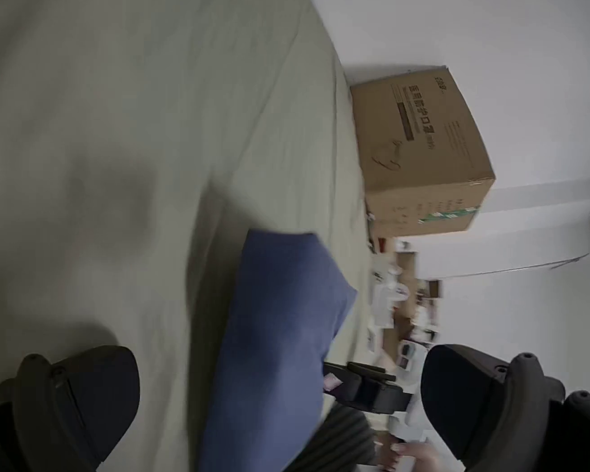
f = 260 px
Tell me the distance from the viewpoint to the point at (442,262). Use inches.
108.3 in
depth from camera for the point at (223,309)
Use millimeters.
155 mm
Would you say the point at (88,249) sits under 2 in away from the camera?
No
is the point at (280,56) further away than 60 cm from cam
No
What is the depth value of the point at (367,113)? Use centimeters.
97.9 cm
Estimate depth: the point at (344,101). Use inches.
30.1 in
